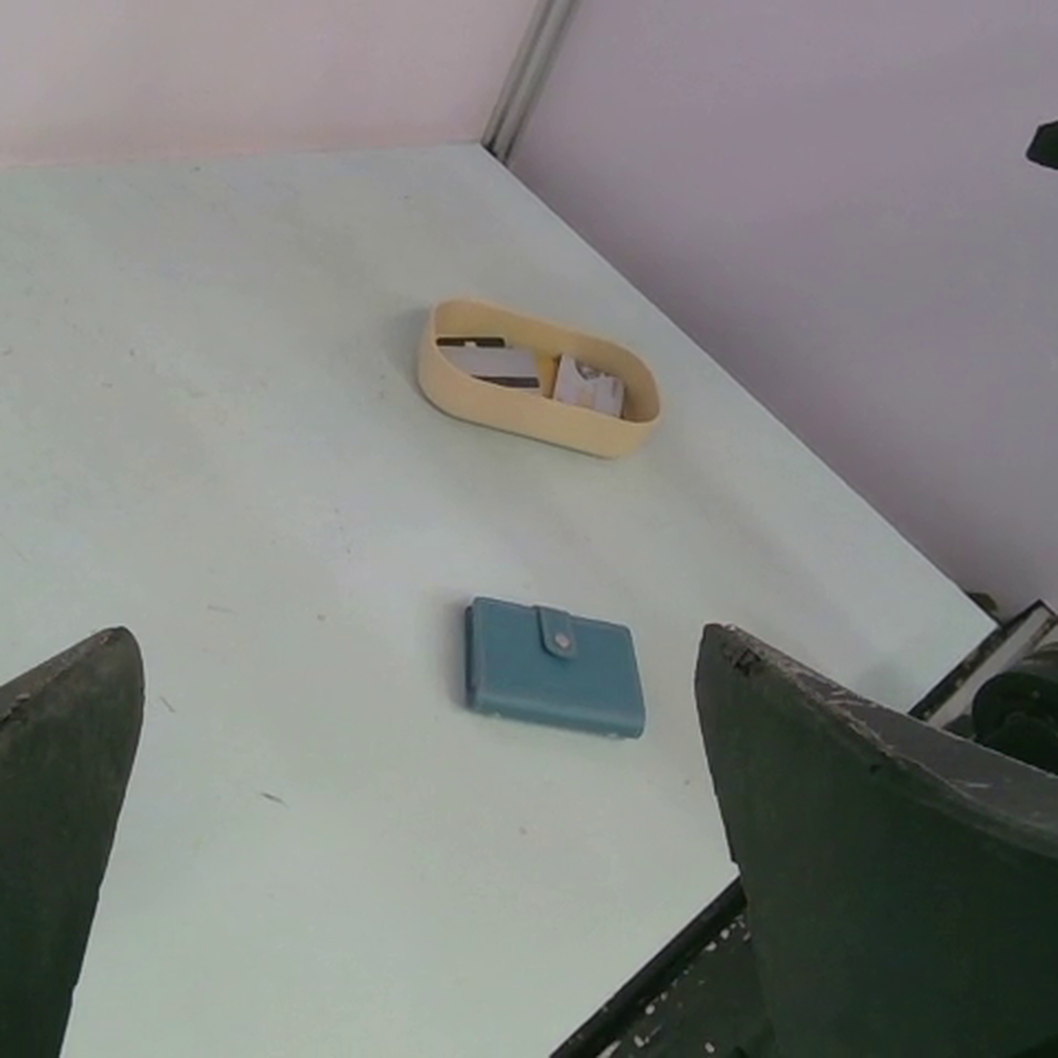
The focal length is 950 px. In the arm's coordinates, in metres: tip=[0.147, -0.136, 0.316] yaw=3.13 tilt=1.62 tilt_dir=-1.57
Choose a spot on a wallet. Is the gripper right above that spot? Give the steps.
Wallet: pixel (549, 660)
Where the gripper would land: below the picture
Error right in the picture: about 0.178 m
Error up in the picture: about 0.231 m
Picture right, in the arm's axes = (cos(yaw), sin(yaw)) = (cos(3.13), sin(3.13)) = (-1.000, 0.012)
Picture up, in the arm's axes = (-sin(yaw), cos(yaw)) = (-0.012, -1.000)
Move = error right * picture right + error up * picture up = 0.178 * (-1.000, 0.012) + 0.231 * (-0.012, -1.000) = (-0.181, -0.229) m
Target = tip + move = (0.147, -0.136) + (-0.181, -0.229) = (-0.034, -0.365) m
Distance to move = sqrt((-0.181)^2 + (-0.229)^2) = 0.292 m
Lined up (within 0.02 m)? 0.292 >= 0.02, so no
